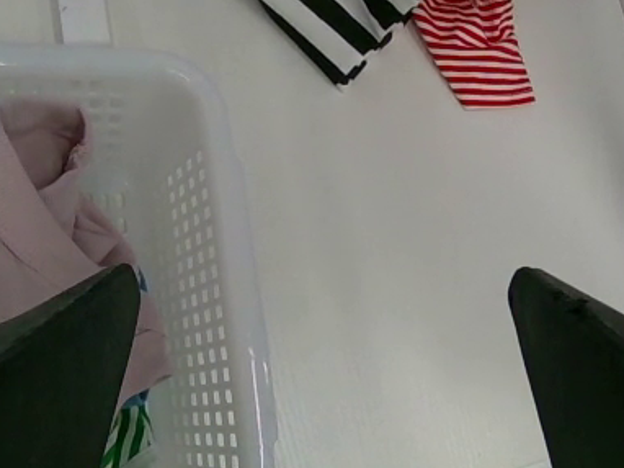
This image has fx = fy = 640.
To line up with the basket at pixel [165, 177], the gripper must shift left.
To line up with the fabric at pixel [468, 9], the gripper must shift right.
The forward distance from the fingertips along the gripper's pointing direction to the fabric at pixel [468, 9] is 15 inches.
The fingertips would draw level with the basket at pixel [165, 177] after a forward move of 7 inches.
